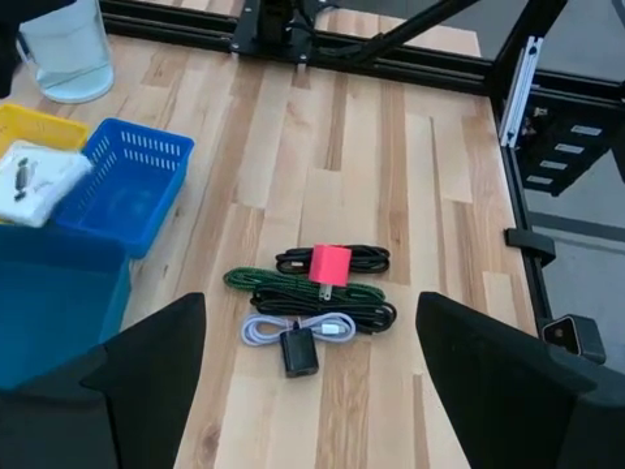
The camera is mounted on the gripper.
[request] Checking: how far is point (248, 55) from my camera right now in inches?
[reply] 25.9 inches
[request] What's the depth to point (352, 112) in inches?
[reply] 25.1 inches
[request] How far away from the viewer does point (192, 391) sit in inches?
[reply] 3.7 inches
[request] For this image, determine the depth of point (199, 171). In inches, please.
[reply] 20.9 inches
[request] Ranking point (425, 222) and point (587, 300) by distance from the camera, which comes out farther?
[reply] point (587, 300)
